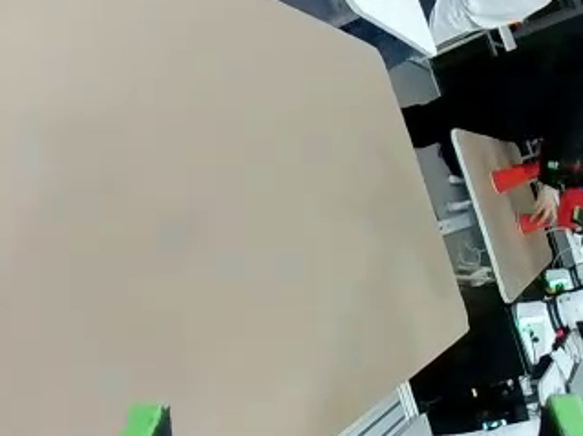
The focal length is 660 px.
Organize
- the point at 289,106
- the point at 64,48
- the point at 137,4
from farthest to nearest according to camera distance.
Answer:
the point at 289,106
the point at 137,4
the point at 64,48

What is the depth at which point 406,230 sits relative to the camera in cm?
110.4

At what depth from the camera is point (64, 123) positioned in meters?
0.52

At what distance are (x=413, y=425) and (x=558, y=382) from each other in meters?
1.27

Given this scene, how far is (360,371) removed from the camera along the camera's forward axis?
2.668 feet

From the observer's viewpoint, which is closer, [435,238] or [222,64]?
[222,64]

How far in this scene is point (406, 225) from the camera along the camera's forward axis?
111.3cm

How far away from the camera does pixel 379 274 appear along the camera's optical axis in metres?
0.96

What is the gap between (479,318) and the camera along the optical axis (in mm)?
2124

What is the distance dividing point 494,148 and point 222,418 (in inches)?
77.86

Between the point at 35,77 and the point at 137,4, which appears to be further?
the point at 137,4

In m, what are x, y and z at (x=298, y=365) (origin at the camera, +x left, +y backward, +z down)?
(-0.006, -0.702, 0.159)

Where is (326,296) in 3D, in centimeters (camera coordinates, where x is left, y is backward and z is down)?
(-4.1, -80.2, 9.5)

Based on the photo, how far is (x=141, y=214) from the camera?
572 millimetres

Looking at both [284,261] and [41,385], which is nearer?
[41,385]

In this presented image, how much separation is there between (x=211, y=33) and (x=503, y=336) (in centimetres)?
163.5

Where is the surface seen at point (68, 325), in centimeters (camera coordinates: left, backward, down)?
(16.4, -46.4, 7.7)

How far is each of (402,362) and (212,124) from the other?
0.45m

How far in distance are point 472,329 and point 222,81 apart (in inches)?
64.33

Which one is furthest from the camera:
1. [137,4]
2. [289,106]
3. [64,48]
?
[289,106]

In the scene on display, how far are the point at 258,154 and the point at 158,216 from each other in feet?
0.69

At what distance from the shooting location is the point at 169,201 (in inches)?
23.87

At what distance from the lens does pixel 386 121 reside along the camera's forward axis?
1.19m
